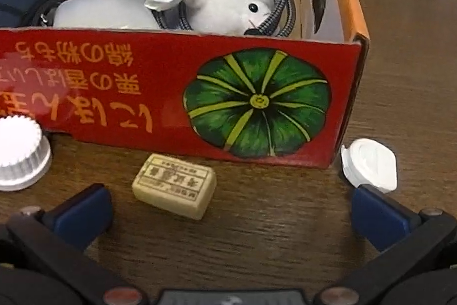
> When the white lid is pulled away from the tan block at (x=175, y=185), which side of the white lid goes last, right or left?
left
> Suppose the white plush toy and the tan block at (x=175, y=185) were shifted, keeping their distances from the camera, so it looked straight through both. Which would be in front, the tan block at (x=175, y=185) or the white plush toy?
the tan block
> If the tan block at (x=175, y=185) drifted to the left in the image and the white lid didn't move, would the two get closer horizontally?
no
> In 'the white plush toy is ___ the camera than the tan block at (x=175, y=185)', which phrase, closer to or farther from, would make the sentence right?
farther from
